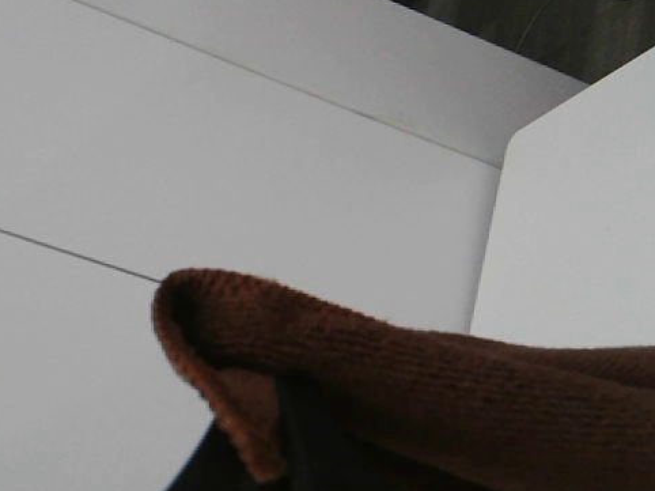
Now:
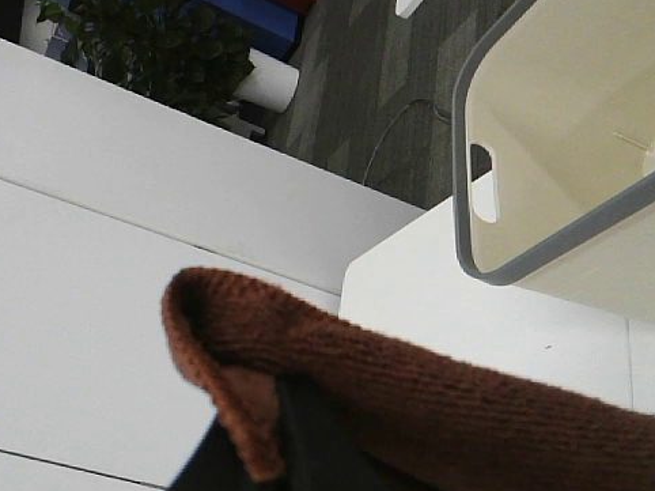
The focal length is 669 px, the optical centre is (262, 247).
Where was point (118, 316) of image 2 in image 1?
[284, 176]
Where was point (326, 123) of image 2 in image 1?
[470, 4]
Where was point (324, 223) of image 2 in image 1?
[484, 94]
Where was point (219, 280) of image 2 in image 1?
moved
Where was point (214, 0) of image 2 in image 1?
out of view
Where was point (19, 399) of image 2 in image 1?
[199, 244]
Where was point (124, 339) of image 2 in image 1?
[289, 197]
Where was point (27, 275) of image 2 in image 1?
[202, 133]
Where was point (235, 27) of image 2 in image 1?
out of view
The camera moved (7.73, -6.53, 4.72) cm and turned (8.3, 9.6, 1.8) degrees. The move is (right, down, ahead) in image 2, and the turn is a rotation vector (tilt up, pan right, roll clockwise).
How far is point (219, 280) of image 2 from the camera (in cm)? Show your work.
In image 1: it moved, so can't triangulate
Depth ≈ 11.5 cm
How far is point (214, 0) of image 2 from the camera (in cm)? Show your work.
In image 1: out of view, so can't triangulate
Depth ≈ 475.3 cm
